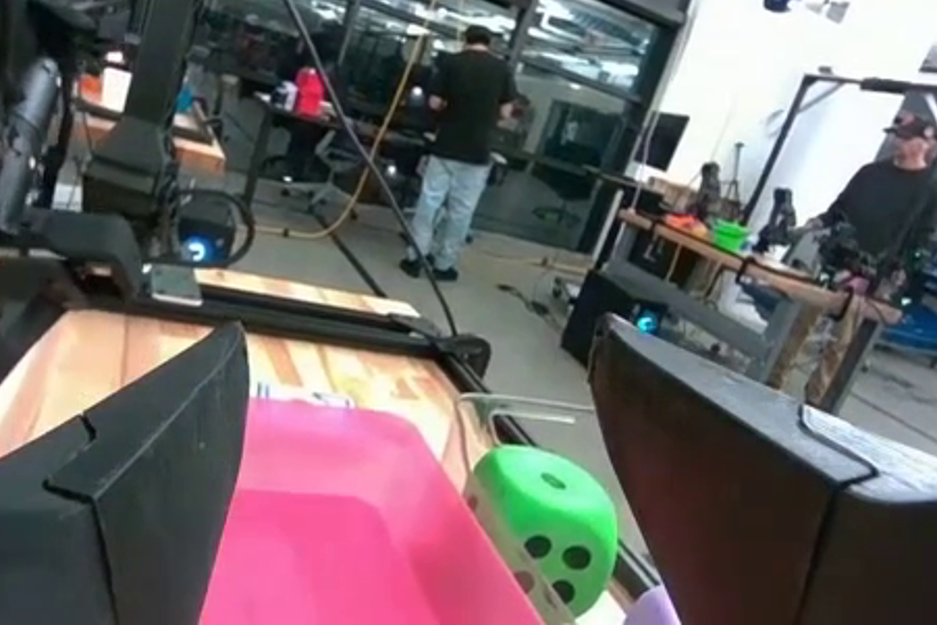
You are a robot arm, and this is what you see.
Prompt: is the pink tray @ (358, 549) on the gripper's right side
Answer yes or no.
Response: No.

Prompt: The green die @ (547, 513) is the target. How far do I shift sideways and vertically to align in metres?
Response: 0.094 right and 0.233 down

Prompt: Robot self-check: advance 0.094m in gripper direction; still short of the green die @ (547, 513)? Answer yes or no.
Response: Yes.

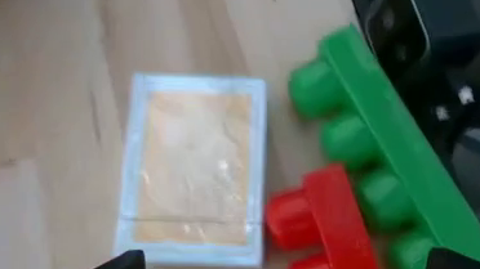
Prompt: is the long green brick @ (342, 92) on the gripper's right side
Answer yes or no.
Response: Yes.

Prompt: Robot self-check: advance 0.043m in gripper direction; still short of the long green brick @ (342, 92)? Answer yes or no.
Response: Yes.

